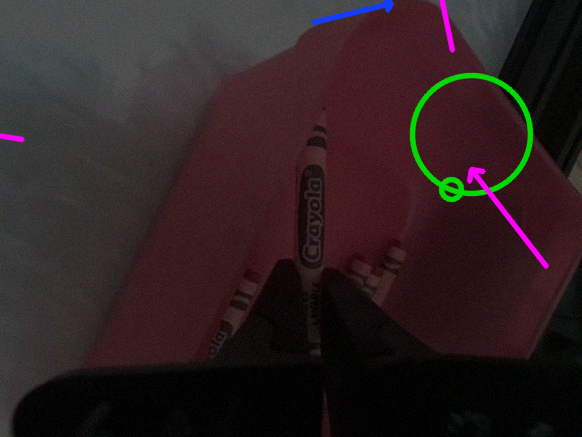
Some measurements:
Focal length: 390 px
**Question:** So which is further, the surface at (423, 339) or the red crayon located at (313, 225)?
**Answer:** I think the surface at (423, 339).

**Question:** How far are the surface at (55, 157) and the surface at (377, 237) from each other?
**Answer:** Roughly 128 mm.

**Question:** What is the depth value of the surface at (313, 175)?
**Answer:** Maybe 101 mm.

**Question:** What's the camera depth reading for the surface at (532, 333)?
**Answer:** 144 mm.

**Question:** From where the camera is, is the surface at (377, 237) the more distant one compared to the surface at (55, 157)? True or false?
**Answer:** true

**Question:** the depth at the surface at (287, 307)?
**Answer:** Looks like 78 mm.

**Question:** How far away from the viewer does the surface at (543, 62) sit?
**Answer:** The depth is 198 mm.

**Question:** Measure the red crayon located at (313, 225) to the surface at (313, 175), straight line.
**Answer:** Just about 13 mm.

